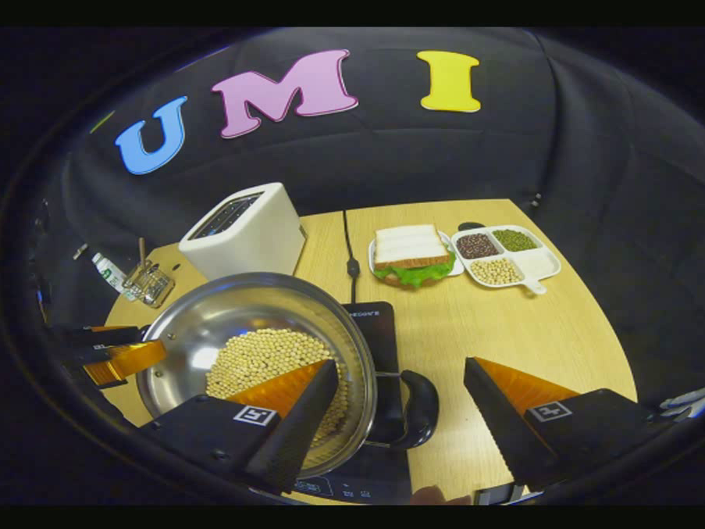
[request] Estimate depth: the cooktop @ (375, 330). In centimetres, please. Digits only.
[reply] 24.5
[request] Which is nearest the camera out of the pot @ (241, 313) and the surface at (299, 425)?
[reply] surface at (299, 425)
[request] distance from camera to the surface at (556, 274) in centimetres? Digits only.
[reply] 25.5
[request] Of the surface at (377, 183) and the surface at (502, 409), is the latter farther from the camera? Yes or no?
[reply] no
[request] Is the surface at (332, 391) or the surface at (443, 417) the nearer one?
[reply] surface at (332, 391)
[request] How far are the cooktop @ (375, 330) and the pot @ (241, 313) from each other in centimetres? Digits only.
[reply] 14.8
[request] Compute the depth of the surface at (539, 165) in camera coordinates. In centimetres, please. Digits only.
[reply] 47.8
